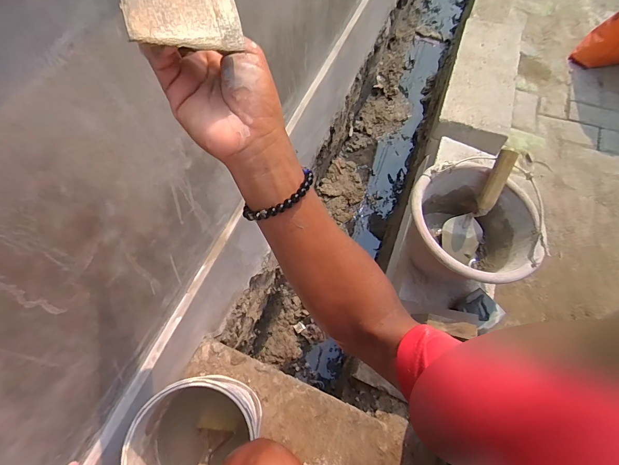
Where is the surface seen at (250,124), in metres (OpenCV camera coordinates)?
(-0.043, -0.078, 0.236)

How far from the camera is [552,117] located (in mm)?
1125

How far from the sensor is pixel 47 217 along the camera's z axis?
293mm

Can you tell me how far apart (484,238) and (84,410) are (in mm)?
743

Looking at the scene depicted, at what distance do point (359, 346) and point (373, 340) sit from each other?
0.02 meters

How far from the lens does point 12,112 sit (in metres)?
0.24

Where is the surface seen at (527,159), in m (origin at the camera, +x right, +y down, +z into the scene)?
(0.716, -0.240, 1.077)

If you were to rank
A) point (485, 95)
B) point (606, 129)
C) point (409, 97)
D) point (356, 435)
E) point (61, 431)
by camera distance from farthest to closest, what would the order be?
point (409, 97)
point (606, 129)
point (485, 95)
point (356, 435)
point (61, 431)

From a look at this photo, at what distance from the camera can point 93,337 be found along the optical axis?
0.39m

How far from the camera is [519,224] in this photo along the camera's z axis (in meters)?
0.62

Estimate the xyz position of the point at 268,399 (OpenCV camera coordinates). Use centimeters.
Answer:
(-8.3, 33.6, 65.0)

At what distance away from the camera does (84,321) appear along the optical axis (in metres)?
0.37

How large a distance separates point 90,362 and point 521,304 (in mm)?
965

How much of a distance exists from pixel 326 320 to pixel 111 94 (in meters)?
0.31

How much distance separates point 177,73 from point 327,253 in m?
0.18

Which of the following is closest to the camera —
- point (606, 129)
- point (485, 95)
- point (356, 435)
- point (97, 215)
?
point (97, 215)

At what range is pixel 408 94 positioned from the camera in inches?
64.03

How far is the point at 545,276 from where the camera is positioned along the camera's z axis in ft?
3.02

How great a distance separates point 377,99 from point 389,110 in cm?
8.9

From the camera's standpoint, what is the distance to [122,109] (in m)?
0.33

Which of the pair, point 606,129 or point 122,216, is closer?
point 122,216

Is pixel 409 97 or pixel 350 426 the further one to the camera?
pixel 409 97

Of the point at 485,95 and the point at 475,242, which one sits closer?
the point at 475,242
